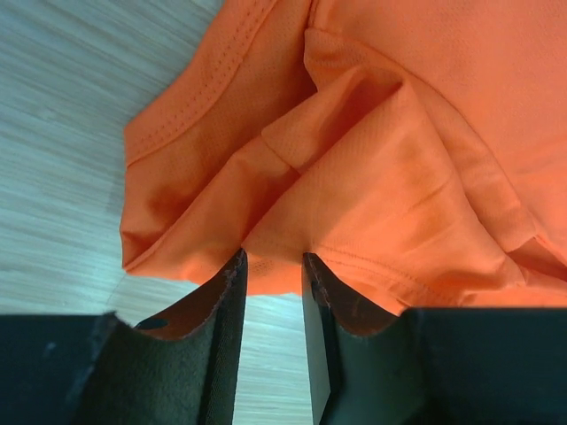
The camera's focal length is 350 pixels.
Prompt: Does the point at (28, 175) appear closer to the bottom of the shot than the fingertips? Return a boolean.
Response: False

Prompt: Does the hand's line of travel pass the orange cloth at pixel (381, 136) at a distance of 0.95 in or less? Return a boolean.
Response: False

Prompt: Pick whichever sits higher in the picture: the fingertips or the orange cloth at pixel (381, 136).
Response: The orange cloth at pixel (381, 136)

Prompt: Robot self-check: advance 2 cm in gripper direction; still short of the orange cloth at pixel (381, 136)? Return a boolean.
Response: True

